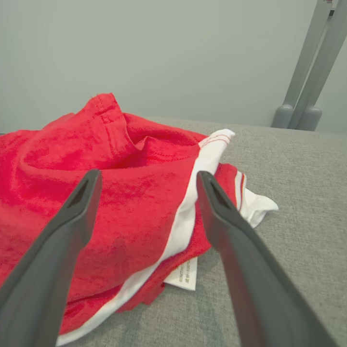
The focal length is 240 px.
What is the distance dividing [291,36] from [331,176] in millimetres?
405

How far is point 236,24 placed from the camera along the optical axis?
51.3 cm

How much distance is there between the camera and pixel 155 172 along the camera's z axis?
0.148 m

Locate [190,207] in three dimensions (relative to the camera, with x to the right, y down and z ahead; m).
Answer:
(0.010, 0.020, 0.145)

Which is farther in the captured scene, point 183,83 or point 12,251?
point 183,83

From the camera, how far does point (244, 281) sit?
0.068 m

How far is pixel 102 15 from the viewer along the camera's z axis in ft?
1.708

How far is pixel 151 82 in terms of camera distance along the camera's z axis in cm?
63.1

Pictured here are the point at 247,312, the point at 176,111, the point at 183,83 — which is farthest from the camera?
the point at 176,111

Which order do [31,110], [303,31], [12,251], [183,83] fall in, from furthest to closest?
[31,110] > [183,83] > [303,31] > [12,251]

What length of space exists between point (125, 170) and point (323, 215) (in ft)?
0.601

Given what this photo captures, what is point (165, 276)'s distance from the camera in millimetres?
159

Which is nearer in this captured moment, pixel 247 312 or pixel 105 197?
pixel 247 312

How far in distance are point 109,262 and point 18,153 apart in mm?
100

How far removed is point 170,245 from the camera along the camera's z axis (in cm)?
14.1

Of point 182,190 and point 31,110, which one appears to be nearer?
point 182,190

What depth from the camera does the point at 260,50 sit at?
546 millimetres

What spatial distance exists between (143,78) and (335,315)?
606 mm

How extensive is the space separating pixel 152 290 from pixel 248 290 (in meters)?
0.121

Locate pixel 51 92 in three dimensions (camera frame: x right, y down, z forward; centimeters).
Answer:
(-38.3, -25.7, 68.8)

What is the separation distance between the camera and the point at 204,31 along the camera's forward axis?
0.529 metres

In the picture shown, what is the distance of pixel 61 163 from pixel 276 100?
61.0cm

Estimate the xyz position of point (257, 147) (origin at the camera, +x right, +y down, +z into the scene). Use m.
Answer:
(0.098, -0.031, 0.292)
